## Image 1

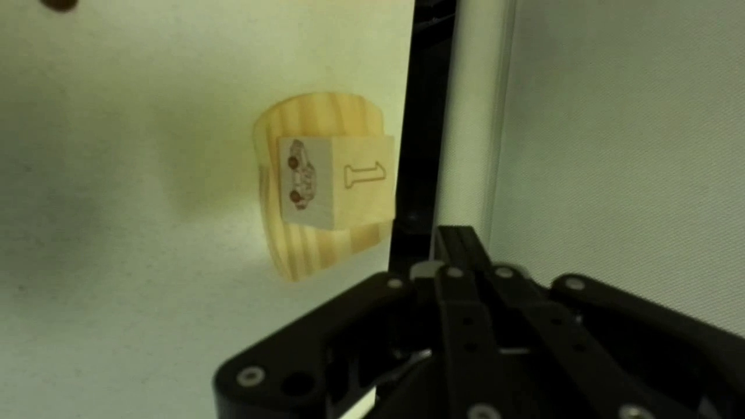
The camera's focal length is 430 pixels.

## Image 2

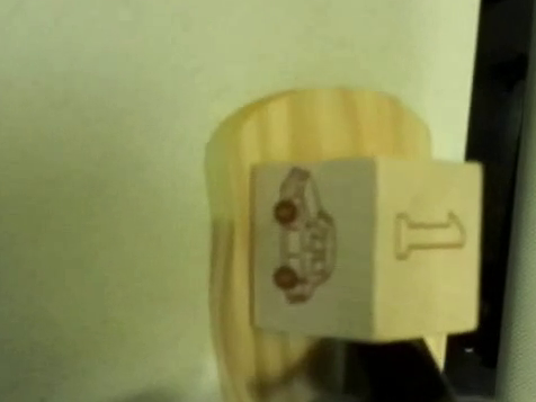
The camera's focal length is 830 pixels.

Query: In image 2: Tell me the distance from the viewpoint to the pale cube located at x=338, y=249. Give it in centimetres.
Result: Somewhere near 14.5 cm.
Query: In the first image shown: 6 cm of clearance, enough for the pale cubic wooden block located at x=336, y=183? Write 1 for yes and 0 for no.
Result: 1
